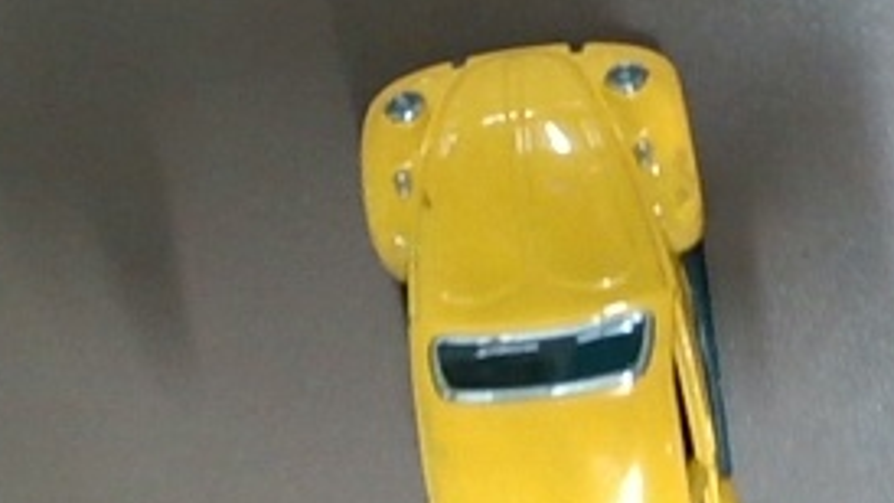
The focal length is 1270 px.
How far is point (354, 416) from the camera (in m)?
0.200
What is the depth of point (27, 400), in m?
0.203
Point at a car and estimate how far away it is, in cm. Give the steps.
Location: (530, 174)
Edges: (420, 419), (715, 364)
Apparent size = sqrt((715 - 420)^2 + (419 - 364)^2) = 300 px
Actual size ≈ 3.8 cm
Distance from the camera = focal length * actual size / apparent size = 1270 * 3.8 / 300 = 16.1 cm
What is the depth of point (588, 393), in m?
0.153
